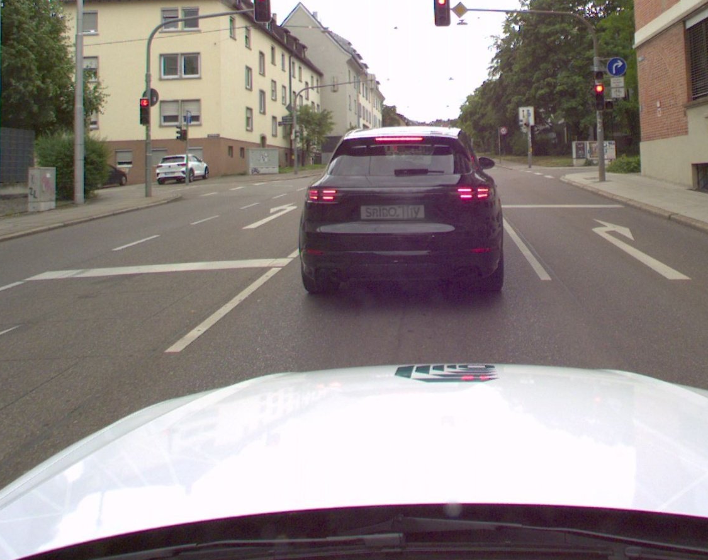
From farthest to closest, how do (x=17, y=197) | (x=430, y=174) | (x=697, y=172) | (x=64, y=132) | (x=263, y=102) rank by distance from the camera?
(x=263, y=102), (x=64, y=132), (x=17, y=197), (x=697, y=172), (x=430, y=174)

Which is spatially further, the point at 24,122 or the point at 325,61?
the point at 325,61

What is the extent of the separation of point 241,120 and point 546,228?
34.7m

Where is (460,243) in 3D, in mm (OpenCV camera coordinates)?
(960, -317, 5428)

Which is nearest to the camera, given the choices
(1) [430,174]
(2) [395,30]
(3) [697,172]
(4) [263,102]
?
(1) [430,174]

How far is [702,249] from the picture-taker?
7.87 metres

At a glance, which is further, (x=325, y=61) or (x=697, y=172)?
(x=325, y=61)

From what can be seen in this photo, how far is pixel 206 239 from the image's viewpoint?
10.5 m

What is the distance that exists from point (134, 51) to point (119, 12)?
2640 millimetres

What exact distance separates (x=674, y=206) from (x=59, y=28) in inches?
814

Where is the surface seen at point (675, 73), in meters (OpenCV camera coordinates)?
(8.75, -5.37, 14.89)

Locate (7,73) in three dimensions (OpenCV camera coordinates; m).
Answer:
(-11.02, -6.61, 20.29)

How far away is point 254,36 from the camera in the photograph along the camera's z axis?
142 feet

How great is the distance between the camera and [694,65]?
1402cm

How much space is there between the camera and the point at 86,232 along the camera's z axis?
13.1 m

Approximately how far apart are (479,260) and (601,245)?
3.81 metres

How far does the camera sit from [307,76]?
60484 mm

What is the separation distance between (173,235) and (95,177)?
9.31 metres

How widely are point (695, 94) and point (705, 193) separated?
9.27ft

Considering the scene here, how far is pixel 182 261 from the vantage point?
8676 millimetres

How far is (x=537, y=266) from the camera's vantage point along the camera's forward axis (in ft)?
23.1

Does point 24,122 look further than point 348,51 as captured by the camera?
No

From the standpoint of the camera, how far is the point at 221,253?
9013 mm
